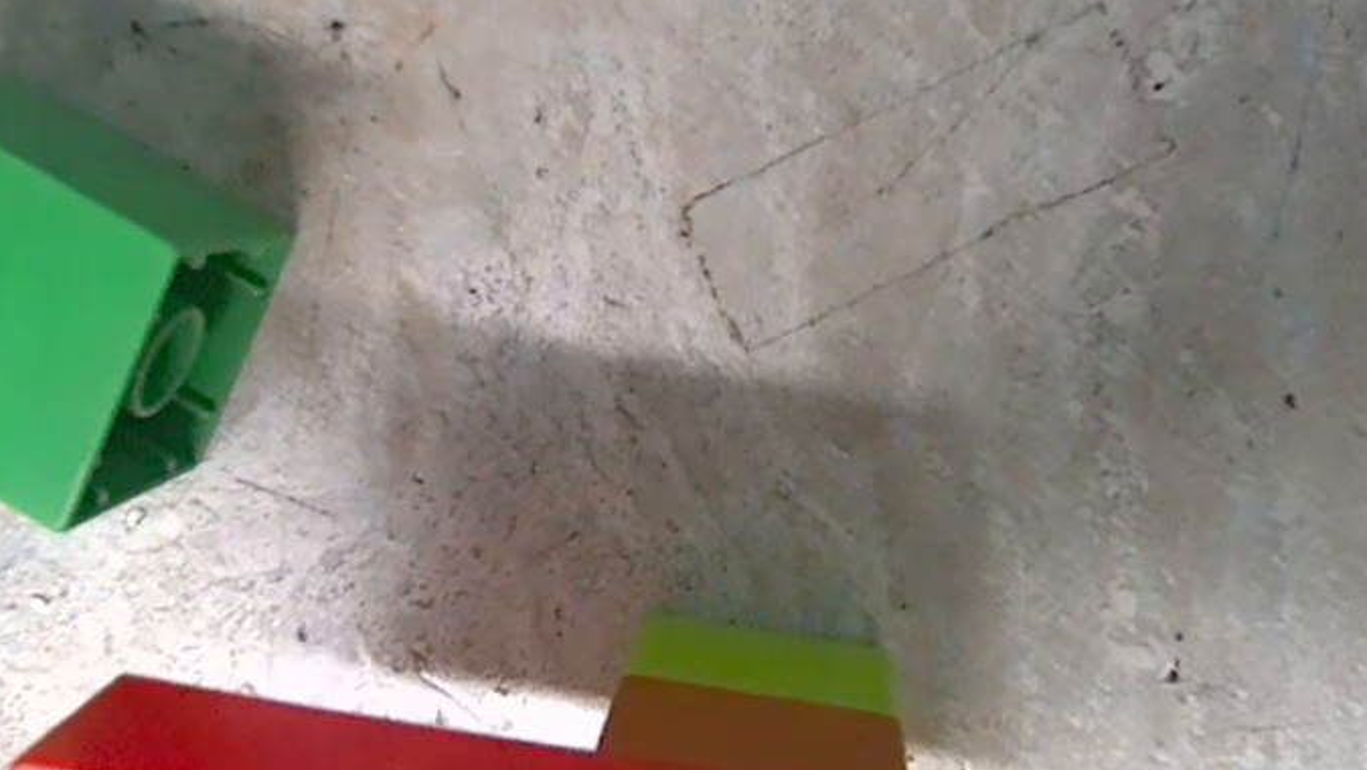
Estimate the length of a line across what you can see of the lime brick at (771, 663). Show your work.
Real size ≈ 3.1 cm
Endpoints: (635, 642), (894, 682)
Apparent size = sqrt((894 - 635)^2 + (682 - 642)^2) = 262 px
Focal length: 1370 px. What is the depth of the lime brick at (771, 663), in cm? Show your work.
Distance from the camera = focal length * real size / apparent size = 1370 * 3.1 / 262 = 16.2 cm
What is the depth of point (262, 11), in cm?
16.3
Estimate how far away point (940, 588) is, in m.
0.17
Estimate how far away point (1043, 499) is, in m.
0.17
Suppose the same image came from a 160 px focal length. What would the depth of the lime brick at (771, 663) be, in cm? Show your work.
Distance from the camera = focal length * real size / apparent size = 160 * 3.1 / 262 = 1.9 cm
